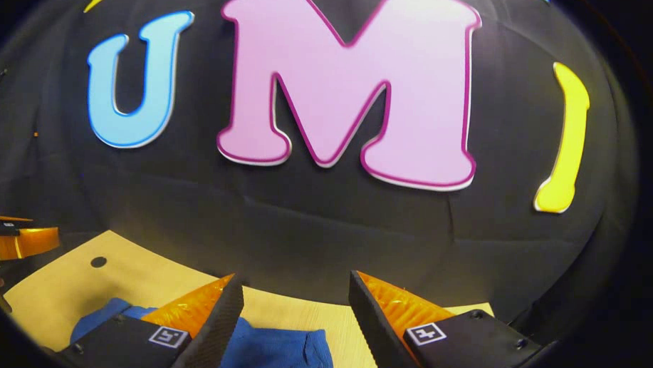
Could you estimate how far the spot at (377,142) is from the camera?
28 cm
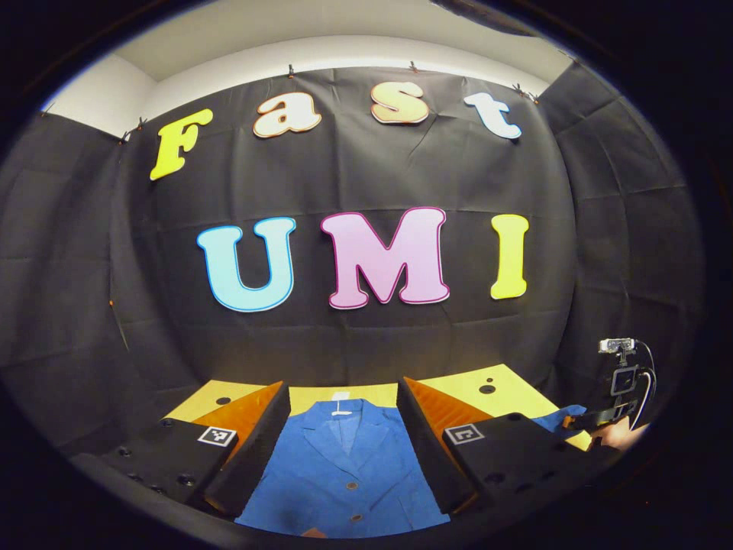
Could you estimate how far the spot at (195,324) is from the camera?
73 cm
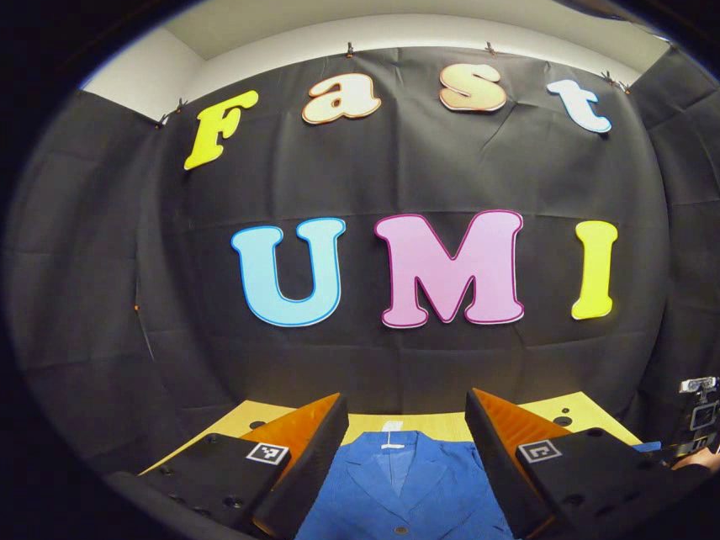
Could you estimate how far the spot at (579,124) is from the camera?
43 cm
